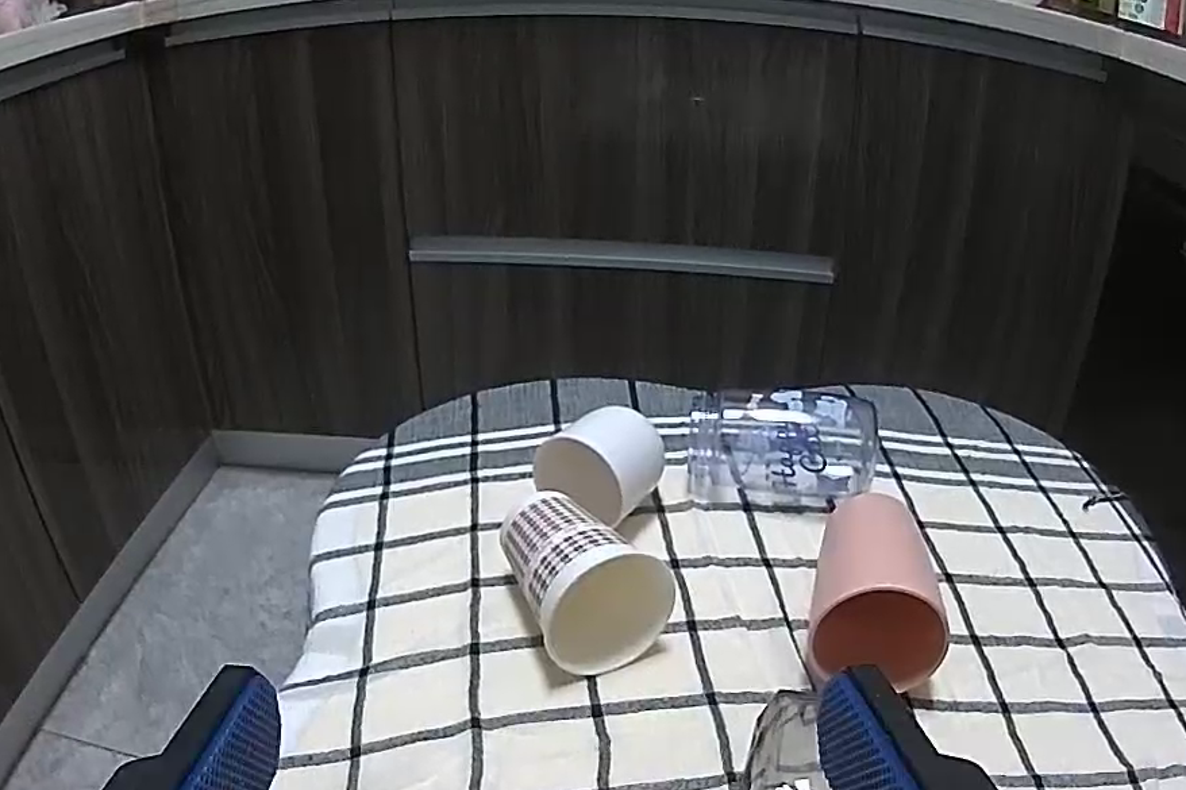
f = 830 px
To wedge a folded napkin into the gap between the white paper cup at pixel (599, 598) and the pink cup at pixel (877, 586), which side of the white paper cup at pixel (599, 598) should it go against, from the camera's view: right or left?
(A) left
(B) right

B

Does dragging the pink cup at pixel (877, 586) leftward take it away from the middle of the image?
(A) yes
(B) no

B

